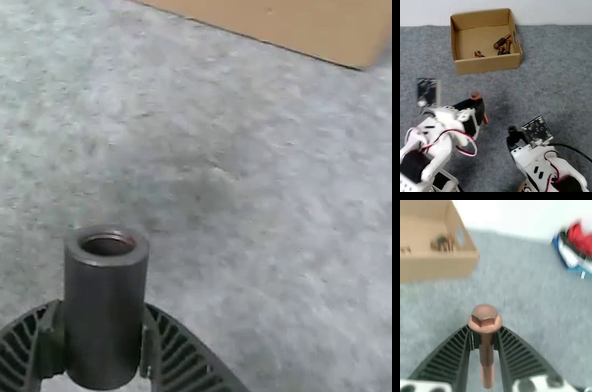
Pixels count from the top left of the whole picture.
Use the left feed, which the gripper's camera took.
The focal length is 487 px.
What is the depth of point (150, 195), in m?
0.27
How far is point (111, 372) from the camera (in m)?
0.12
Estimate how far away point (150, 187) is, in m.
0.27
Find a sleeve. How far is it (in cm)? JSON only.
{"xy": [106, 289], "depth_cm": 11.1}
